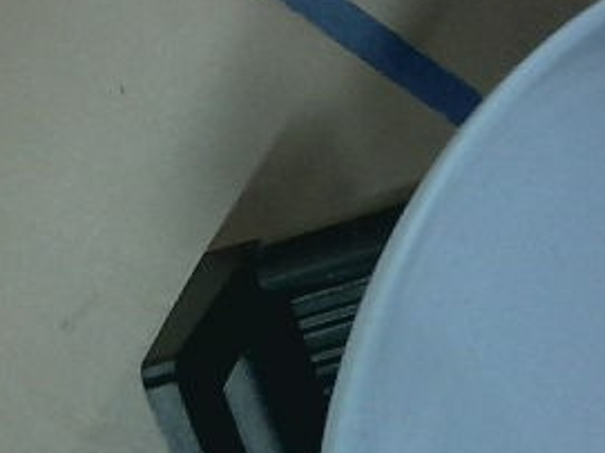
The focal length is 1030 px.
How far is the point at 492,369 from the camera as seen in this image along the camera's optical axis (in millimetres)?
187

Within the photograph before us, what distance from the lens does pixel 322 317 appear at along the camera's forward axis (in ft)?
0.867

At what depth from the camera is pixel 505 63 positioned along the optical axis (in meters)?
0.253

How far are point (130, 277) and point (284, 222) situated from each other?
0.044m

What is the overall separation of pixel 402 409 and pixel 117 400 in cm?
13.0

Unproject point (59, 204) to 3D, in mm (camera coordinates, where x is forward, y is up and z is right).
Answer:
(268, 6, -63)

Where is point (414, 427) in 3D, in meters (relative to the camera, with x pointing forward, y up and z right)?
(0.176, -0.034, 0.019)

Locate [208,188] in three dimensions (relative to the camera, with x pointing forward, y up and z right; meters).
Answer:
(0.263, 0.010, -0.024)

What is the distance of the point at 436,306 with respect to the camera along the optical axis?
6.77 inches

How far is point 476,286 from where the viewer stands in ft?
0.584

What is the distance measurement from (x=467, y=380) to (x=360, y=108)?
9.3 cm

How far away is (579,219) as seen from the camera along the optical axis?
0.623ft

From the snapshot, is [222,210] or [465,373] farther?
[222,210]

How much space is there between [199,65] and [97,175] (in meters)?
0.039

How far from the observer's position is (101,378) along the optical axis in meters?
0.280

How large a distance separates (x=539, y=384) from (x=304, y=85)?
3.86 inches

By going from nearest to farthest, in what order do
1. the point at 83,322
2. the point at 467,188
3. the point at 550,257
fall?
the point at 467,188 < the point at 550,257 < the point at 83,322

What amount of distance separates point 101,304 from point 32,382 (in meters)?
0.031

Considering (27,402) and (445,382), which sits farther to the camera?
(27,402)

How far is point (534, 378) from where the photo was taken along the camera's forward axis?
19.5cm

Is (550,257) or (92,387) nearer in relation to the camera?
(550,257)

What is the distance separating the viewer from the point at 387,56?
25.3cm

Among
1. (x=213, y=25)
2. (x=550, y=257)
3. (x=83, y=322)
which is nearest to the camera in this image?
(x=550, y=257)
